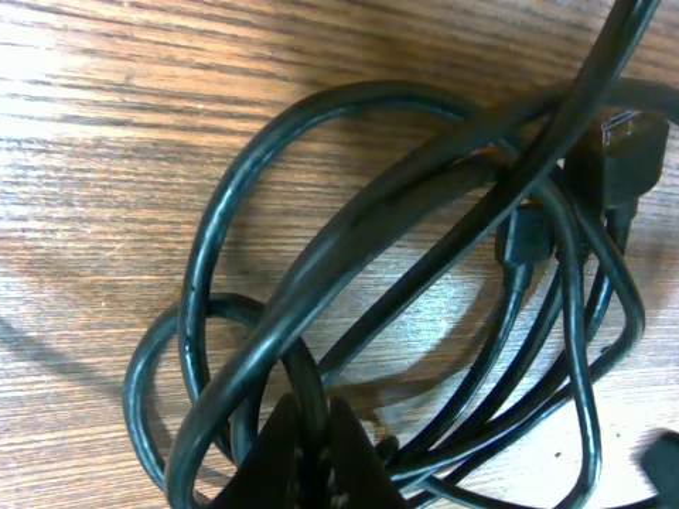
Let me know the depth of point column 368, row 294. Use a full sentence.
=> The z-distance from the camera to point column 368, row 294 is 5.1 in.
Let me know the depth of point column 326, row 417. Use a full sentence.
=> The z-distance from the camera to point column 326, row 417 is 3.2 in.
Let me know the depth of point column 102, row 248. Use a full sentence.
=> The z-distance from the camera to point column 102, row 248 is 3.8 in.
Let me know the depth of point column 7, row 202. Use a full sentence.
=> The z-distance from the camera to point column 7, row 202 is 3.4 in.
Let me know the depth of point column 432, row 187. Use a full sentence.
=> The z-distance from the camera to point column 432, row 187 is 3.8 in.
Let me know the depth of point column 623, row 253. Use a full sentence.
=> The z-distance from the camera to point column 623, row 253 is 5.8 in.
